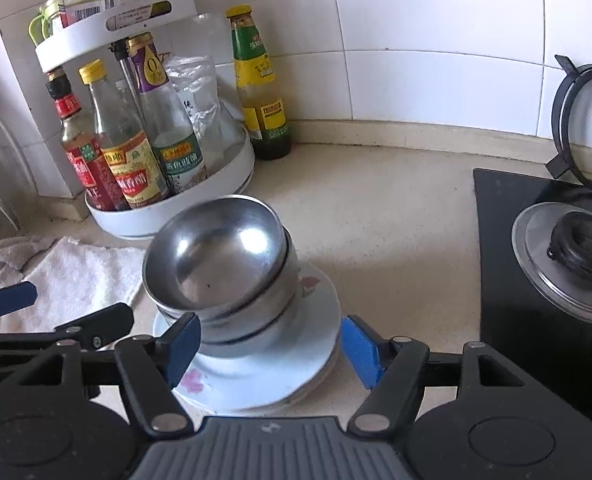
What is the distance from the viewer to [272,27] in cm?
49.9

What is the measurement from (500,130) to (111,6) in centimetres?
58.9

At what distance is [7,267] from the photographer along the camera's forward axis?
45.6 centimetres

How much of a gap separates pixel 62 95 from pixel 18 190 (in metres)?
0.273

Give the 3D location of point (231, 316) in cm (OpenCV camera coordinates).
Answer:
(-4.2, 5.1, 22.3)

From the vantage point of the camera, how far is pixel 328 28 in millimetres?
474

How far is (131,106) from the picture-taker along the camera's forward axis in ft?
1.257

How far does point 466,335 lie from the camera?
11.32 inches

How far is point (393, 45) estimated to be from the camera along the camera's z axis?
45.9 cm

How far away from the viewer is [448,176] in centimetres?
47.7

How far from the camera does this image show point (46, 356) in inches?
2.75

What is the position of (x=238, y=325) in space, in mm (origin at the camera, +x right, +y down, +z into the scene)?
(-39, 59, 230)

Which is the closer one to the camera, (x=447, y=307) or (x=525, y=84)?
(x=447, y=307)

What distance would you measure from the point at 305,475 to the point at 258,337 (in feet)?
0.674

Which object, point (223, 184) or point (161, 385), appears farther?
point (223, 184)

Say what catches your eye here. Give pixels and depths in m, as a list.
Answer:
- black gas hob (546, 289): 0.290 m

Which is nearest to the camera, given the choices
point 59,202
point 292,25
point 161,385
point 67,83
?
point 161,385

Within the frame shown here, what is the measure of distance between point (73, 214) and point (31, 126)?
19.2cm
